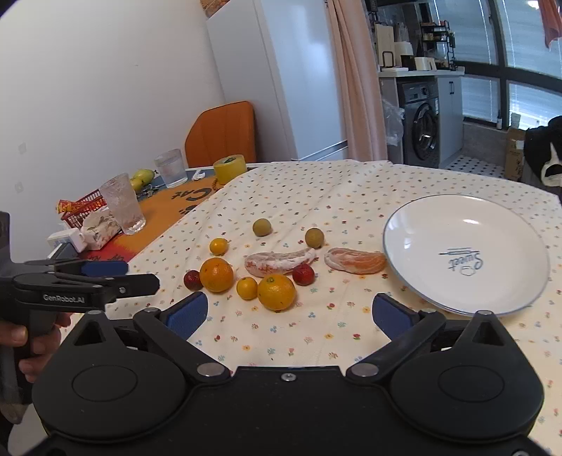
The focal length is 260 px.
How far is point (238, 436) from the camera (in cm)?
3.7
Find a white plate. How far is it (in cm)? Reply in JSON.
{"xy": [467, 254], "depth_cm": 25.9}
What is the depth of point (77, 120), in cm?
85.8
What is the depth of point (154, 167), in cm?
121.3
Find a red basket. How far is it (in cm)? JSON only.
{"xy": [94, 201], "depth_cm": 57.1}
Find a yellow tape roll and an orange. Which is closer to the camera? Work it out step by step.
Yellow tape roll: at (231, 167), depth ≈ 60.3 cm
Orange: at (215, 274), depth ≈ 29.5 cm
Compare the depths: 29.5 < 60.3
Answer: orange
